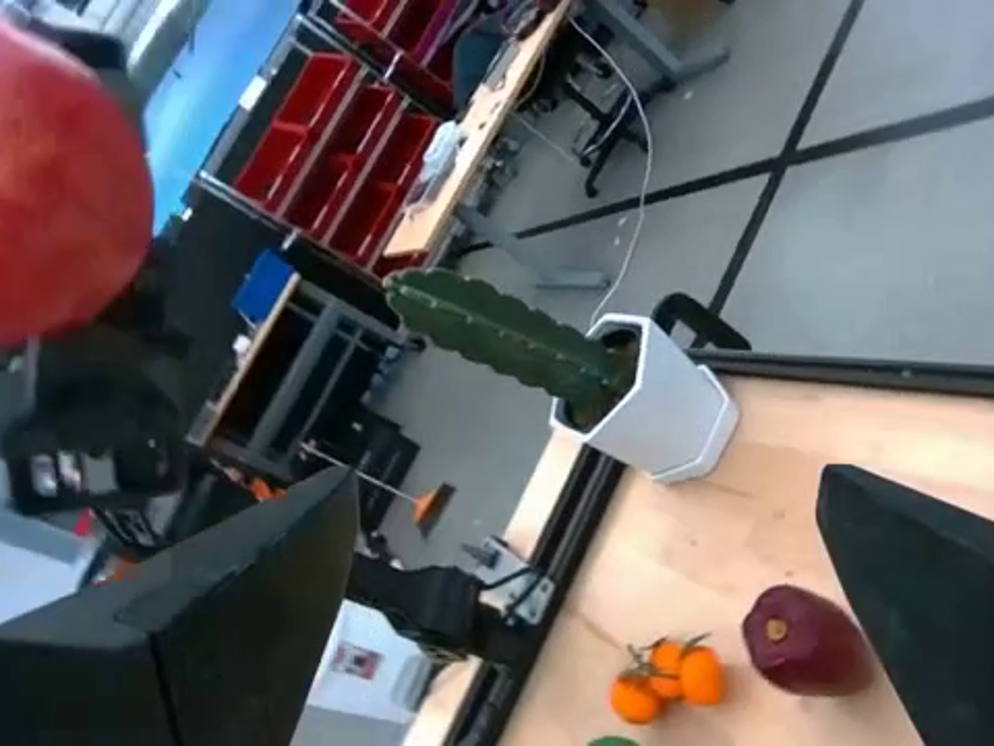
**Poking the large red apple located at (x=3, y=164) so it moves away from the image's vertical centre line: left or right side? Answer in JSON.**
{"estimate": "right"}

**If the glossy dark red apple located at (x=806, y=645) gets picked up only if it is not farther from the camera than the large red apple located at (x=3, y=164), does the glossy dark red apple located at (x=806, y=645) get picked up? Answer in JSON.**
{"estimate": "no"}

**In 'the glossy dark red apple located at (x=806, y=645) is ___ the camera than the large red apple located at (x=3, y=164)', which phrase, closer to or farther from, would make the sentence wrong? Answer in JSON.**
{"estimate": "closer to"}

**Is this statement false or true: the glossy dark red apple located at (x=806, y=645) is not to the left of the large red apple located at (x=3, y=164)? Answer in JSON.**
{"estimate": "true"}

**With y measured downward from the top of the image, whose center has the lower y number, the glossy dark red apple located at (x=806, y=645) or the large red apple located at (x=3, y=164)? Answer in JSON.**
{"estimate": "the large red apple"}

